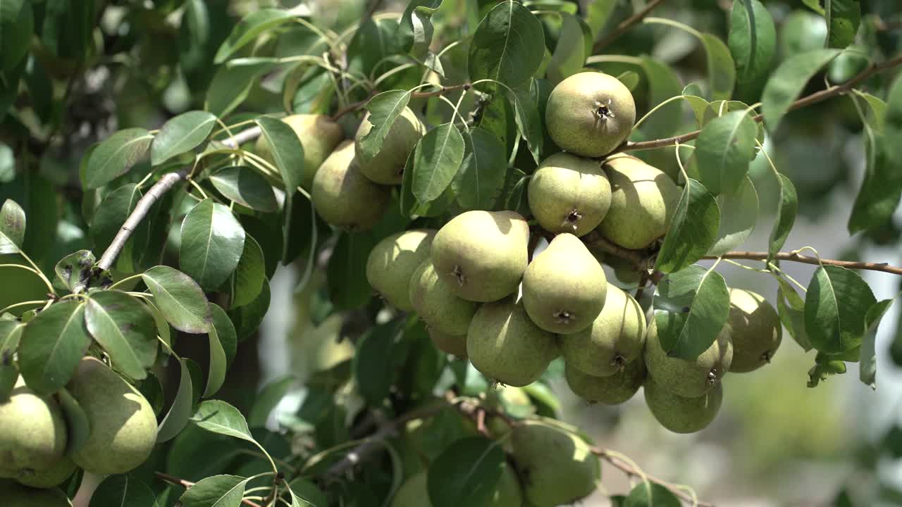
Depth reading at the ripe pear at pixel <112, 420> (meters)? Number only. 0.777
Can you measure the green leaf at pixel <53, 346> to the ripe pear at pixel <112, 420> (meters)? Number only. 0.061
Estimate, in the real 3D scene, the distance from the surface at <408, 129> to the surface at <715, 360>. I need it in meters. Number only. 0.270
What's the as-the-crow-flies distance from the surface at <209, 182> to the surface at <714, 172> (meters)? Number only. 0.404
